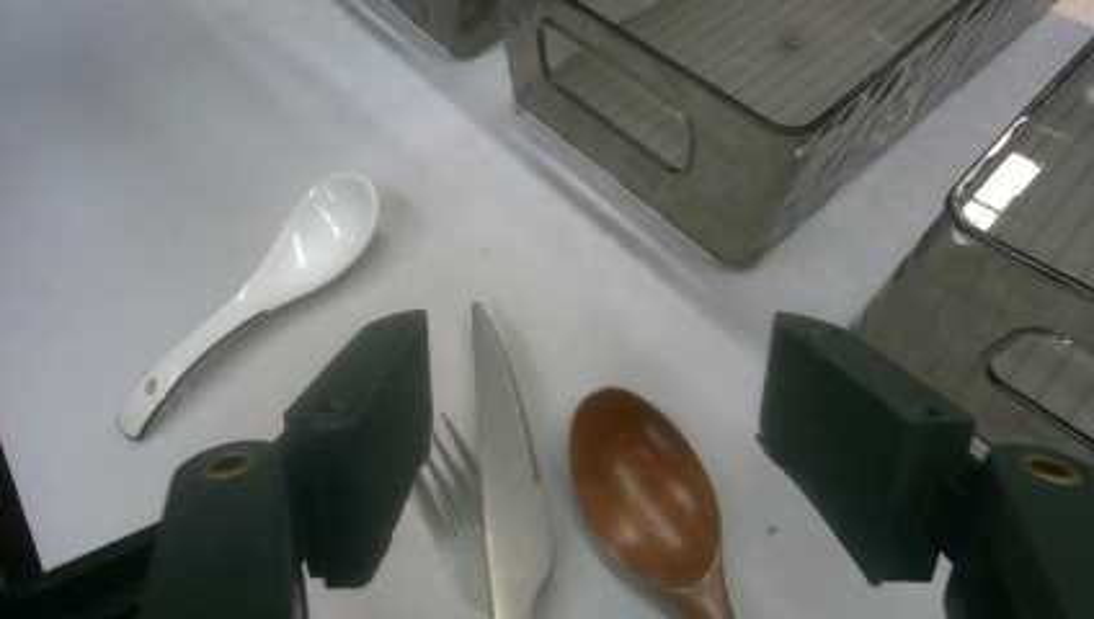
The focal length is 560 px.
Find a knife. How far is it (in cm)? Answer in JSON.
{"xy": [514, 504], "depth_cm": 17.8}
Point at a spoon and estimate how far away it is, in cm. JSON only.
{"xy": [328, 230], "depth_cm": 24.4}
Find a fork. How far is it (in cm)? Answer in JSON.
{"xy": [450, 504], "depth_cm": 19.2}
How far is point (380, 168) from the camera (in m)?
0.273
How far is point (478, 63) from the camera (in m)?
0.304
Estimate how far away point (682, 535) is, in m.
0.167
